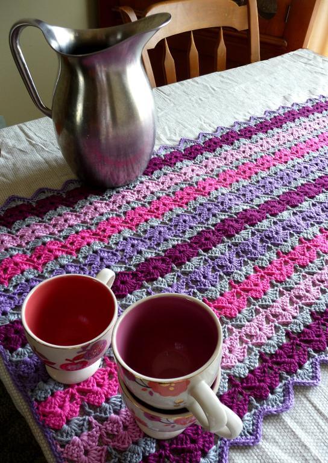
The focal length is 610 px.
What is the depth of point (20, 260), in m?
0.707
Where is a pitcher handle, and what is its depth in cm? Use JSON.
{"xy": [23, 64], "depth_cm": 75.6}
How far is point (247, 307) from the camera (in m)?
0.670
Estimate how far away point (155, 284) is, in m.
0.691
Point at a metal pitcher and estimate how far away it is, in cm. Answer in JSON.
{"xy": [99, 97], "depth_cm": 73.2}
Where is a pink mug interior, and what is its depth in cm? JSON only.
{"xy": [167, 337], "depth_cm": 59.9}
